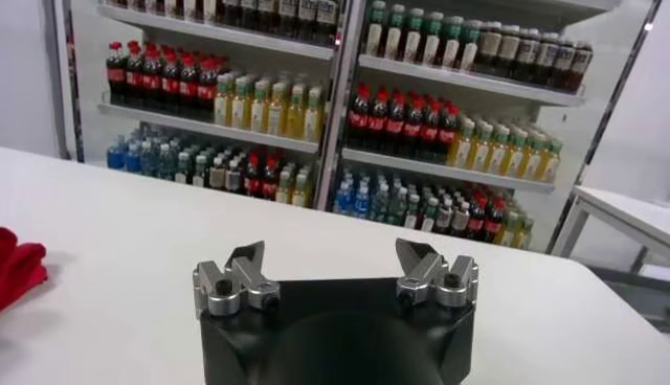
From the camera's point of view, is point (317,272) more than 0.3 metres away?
Yes

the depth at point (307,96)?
1.39 metres

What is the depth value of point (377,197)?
1.44 metres

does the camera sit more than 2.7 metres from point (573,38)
No

